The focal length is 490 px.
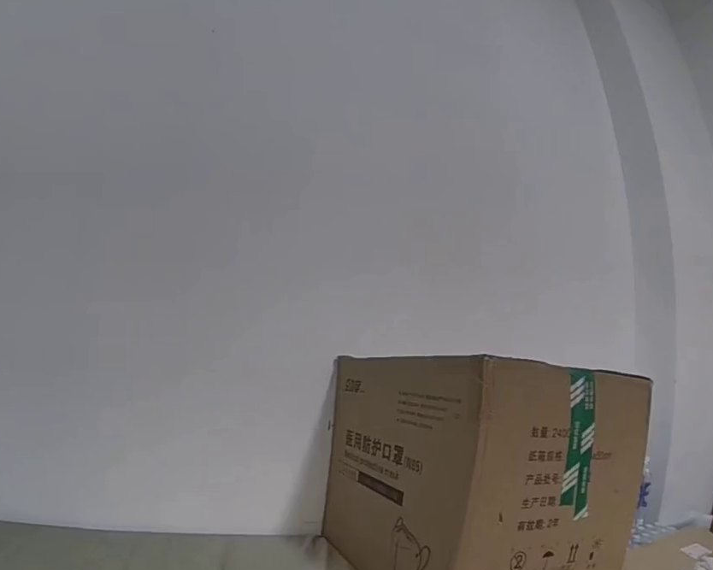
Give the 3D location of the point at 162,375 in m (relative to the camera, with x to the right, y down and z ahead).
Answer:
(-0.475, 0.221, 1.113)

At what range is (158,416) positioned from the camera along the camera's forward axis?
1092 millimetres

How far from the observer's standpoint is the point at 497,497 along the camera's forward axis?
0.772m

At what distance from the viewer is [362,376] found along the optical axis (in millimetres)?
1189

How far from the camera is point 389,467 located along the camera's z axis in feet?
3.255

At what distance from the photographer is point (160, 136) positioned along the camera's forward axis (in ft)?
3.965

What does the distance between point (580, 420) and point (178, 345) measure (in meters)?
0.930

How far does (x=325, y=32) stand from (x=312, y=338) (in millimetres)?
992

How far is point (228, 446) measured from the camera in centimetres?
116.1

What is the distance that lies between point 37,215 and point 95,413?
53.5 centimetres

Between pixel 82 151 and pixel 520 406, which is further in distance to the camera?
pixel 82 151

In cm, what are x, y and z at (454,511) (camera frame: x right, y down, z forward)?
(18.7, 36.7, 77.2)

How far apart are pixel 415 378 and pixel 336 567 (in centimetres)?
47.6

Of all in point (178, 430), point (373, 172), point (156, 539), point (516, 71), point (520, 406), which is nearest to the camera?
point (520, 406)

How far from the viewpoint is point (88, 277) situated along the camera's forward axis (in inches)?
42.04

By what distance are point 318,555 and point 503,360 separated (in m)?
0.661

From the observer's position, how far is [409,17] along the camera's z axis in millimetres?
1674

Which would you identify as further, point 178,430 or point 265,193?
point 265,193

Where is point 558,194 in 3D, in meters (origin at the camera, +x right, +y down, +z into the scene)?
(0.797, -0.361, 1.829)

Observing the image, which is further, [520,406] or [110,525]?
[110,525]

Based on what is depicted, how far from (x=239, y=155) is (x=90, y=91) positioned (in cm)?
45.4

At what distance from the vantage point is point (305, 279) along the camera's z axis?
1.321 m

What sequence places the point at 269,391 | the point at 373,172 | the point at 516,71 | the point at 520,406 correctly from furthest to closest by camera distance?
the point at 516,71 → the point at 373,172 → the point at 269,391 → the point at 520,406
